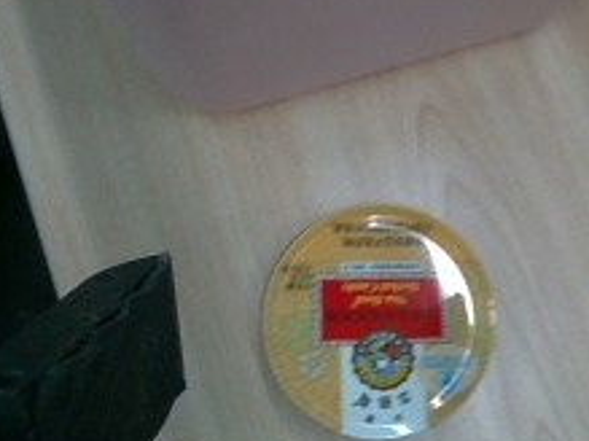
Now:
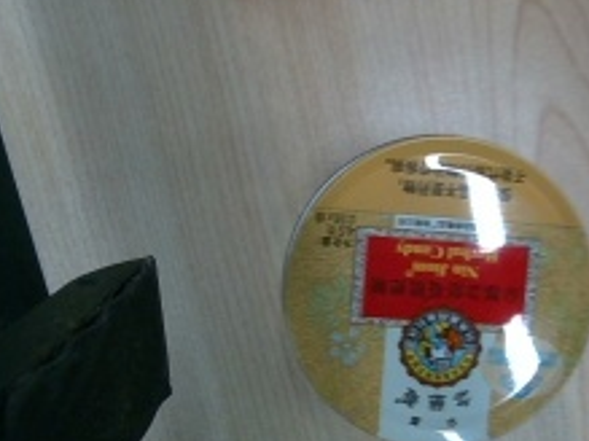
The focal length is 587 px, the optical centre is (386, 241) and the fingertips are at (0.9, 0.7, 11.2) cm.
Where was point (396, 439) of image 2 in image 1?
[357, 435]
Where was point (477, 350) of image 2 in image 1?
[411, 359]
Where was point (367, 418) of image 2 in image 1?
[332, 419]
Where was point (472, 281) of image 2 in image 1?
[401, 306]
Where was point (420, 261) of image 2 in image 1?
[361, 295]
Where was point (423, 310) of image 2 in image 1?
[367, 331]
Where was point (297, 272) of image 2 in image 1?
[270, 312]
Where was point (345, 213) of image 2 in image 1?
[303, 265]
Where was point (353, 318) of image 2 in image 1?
[315, 342]
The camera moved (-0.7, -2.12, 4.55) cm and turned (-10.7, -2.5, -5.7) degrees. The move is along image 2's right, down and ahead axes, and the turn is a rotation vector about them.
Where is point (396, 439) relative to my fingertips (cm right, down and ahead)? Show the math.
Match in image 1: (357, 435)
Lens distortion: small
With the camera's turn undone = (357, 435) rotated by (10.7, 2.5, 5.7) degrees = (370, 317)
Shift in y = 317 - 439 = -122 px
Pixels from centre = 317 - 241 = 76 px
Depth = (focal length * move down - pixels from centre * move ahead) / shift = (587 * (-2.12) - 76 * 4.55) / (-122) = (-1244.44 - 345.8) / (-122) = -1590.24 / (-122) = 13.0 cm
Right of the camera = (x - centre x) * depth / focal length = (396 - 386) * 13.0 / 587 = 0.2 cm
Down from the camera = (y - centre y) * depth / focal length = (439 - 241) * 13.0 / 587 = 4.4 cm
From the fingertips = (right, down, depth) - fingertips = (0.2, 4.4, 13.0) - (0.9, 0.7, 11.2) = (-0.7, 3.7, 1.8) cm
Between the fingers? no
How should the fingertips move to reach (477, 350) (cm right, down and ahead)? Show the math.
Match in image 1: (411, 359)
Lens distortion: small
With the camera's turn undone = (411, 359) rotated by (10.7, 2.5, 5.7) degrees = (430, 251)
Shift in y = 251 - 350 = -99 px
Pixels from centre = 251 - 241 = 10 px
Depth = (focal length * move down - pixels from centre * move ahead) / shift = (587 * (-2.12) - 10 * 4.55) / (-99) = (-1244.44 - 45.5) / (-99) = -1289.94 / (-99) = 13.0 cm
Right of the camera = (x - centre x) * depth / focal length = (477 - 386) * 13.0 / 587 = 2.0 cm
Down from the camera = (y - centre y) * depth / focal length = (350 - 241) * 13.0 / 587 = 2.4 cm
From the fingertips = (right, down, depth) - fingertips = (2.0, 2.4, 13.0) - (0.9, 0.7, 11.2) = (1.1, 1.7, 1.8) cm
Between the fingers? no
